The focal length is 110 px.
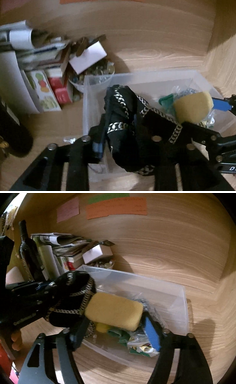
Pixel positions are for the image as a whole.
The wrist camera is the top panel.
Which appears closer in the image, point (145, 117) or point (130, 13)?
point (145, 117)

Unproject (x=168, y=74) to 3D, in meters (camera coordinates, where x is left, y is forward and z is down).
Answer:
(-0.106, 0.219, -0.043)

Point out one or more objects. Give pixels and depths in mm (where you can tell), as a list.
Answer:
- sponge [192, 108]: 127 mm
- clear plastic bin [140, 78]

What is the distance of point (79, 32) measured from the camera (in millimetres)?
230

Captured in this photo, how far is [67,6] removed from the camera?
7.00 inches

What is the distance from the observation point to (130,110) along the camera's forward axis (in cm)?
11.5

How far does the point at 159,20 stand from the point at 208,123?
10.90 inches

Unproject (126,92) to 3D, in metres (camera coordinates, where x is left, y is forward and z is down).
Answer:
(-0.009, 0.127, -0.003)

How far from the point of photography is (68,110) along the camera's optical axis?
233 mm

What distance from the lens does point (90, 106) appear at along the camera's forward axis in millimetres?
164

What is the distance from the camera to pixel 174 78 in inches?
9.03

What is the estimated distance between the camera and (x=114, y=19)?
22.8 cm

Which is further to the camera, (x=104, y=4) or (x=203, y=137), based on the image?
(x=104, y=4)

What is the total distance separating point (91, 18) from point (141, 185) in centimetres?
33.8

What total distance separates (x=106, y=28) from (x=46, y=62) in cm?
16.6

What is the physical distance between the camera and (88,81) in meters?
0.188

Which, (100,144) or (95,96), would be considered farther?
(95,96)

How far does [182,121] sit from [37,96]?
25.5cm
